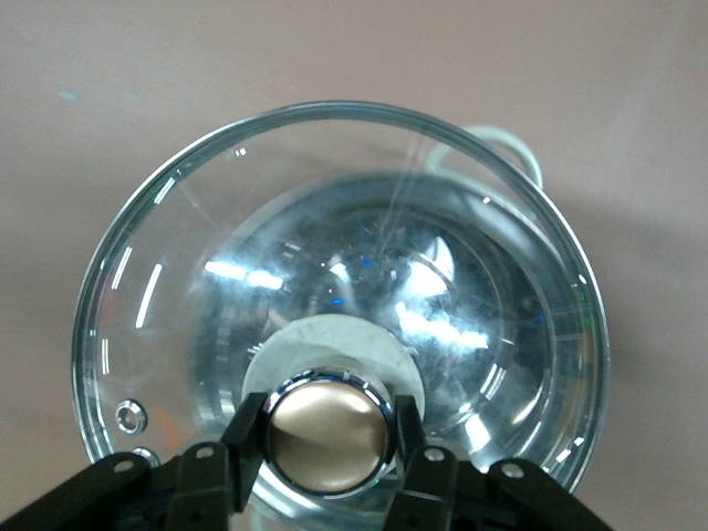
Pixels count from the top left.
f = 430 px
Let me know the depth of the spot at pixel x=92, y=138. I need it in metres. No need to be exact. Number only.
0.36
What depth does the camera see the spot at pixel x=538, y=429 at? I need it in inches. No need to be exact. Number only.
7
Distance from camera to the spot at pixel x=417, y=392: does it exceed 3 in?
yes
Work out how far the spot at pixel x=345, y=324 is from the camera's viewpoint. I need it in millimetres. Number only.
156
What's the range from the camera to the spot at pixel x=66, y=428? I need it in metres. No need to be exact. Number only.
0.40
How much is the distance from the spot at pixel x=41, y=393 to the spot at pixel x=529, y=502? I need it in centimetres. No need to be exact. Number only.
46
